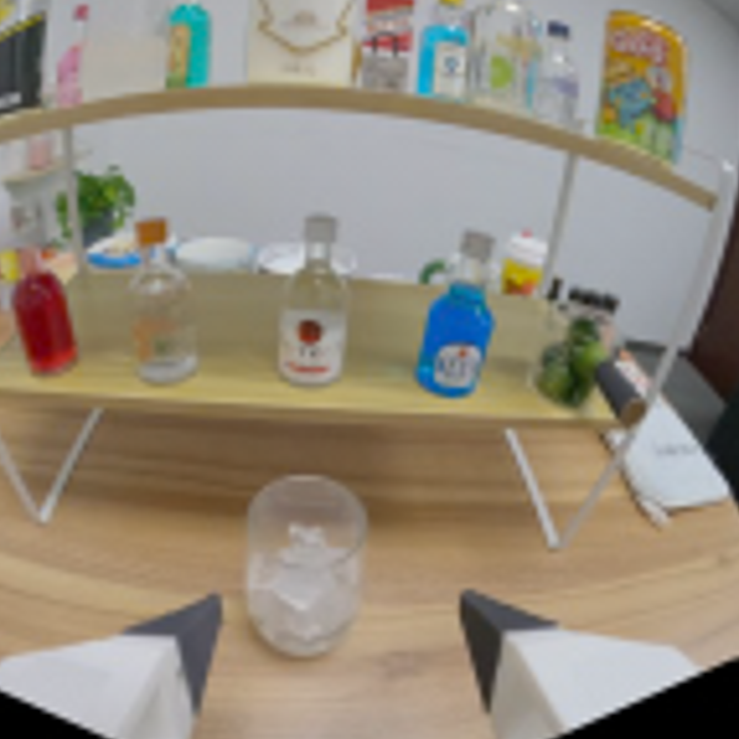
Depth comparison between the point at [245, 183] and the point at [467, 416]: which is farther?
point at [245, 183]

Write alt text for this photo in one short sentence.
A gripper faces a clear glass on a wooden table, with a shelf of colourful bottles behind it.

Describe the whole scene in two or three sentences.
A two-tier shelf holding bottles and assorted packages stands on a wooden table against a pale wall. In front of it is a clear glass with what looks like ice inside, between the two jaws of a gripper. A leafy green plant and some dishes are visible behind the shelf.

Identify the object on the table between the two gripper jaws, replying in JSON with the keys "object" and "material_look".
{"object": "drinking glass", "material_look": "clear and transparent"}

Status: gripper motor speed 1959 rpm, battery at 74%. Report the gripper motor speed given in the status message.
1959 rpm

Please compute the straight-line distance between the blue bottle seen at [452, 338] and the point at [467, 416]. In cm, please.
4.9

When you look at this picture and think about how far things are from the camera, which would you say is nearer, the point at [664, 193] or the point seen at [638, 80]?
point seen at [638, 80]

